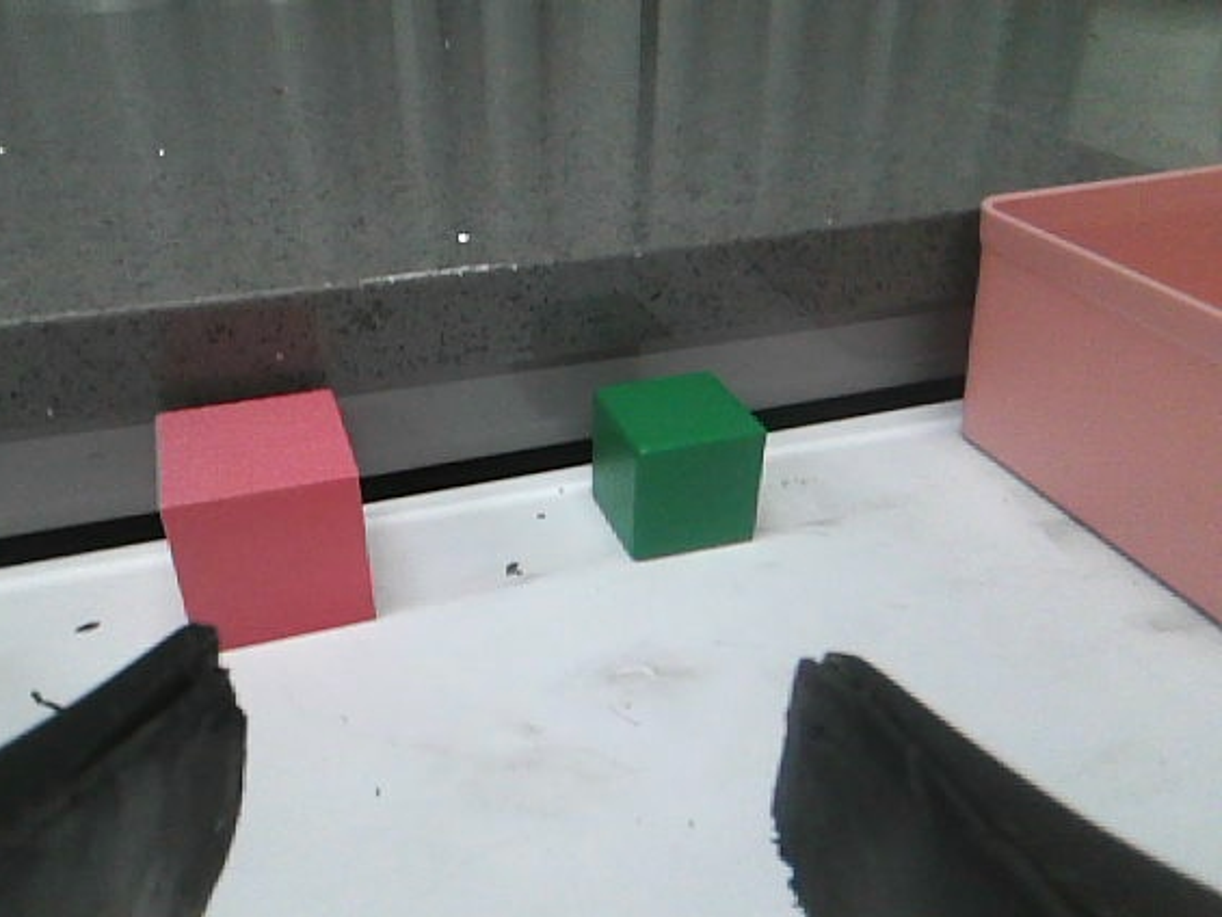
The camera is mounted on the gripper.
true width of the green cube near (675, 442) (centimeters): 6.6
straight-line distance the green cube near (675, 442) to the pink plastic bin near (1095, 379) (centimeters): 14.9
